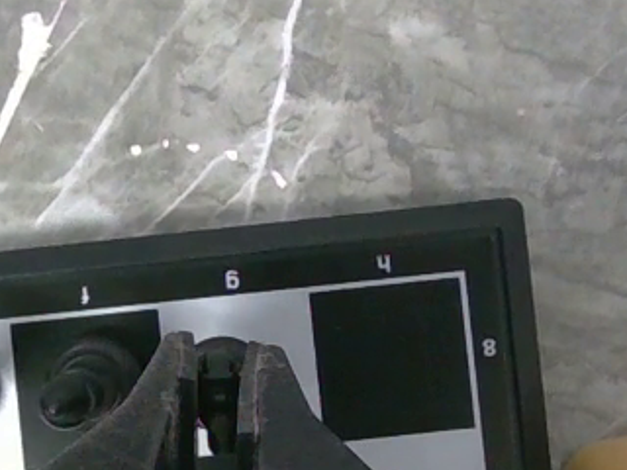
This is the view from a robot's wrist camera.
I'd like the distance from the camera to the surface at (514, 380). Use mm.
Estimated at 180 millimetres.

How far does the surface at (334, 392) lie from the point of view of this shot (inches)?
Somewhere near 7.0 inches.

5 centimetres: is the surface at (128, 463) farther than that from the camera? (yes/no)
Yes.

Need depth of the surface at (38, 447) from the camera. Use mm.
Roughly 174 millimetres from the viewpoint.

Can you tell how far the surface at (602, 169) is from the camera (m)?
0.198 metres from the camera.

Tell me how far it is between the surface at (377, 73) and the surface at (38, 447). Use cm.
I'd say 11.1 centimetres.

